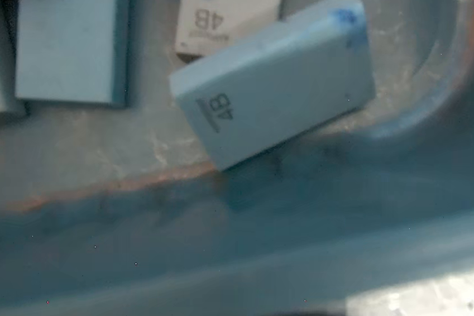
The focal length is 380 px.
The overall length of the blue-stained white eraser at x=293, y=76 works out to 4 centimeters.
